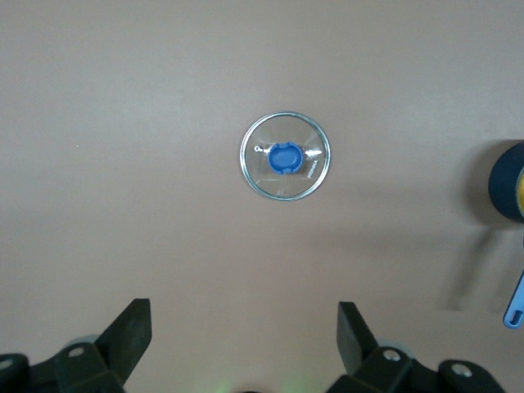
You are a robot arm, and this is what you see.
Quick one: is the blue knob at (284, 157) under 3.9 inches wide? Return a boolean.
=> true
